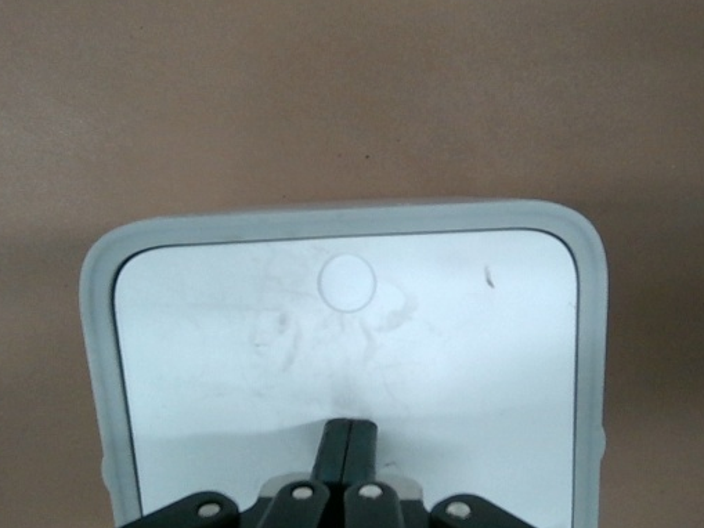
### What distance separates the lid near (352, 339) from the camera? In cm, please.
14.7 centimeters

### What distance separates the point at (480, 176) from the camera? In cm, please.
25.5 centimeters

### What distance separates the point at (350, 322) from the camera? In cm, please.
14.7 centimeters

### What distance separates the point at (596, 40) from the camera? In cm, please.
24.3 centimeters

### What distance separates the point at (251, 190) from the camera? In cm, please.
26.0 centimeters

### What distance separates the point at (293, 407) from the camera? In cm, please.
15.1 centimeters

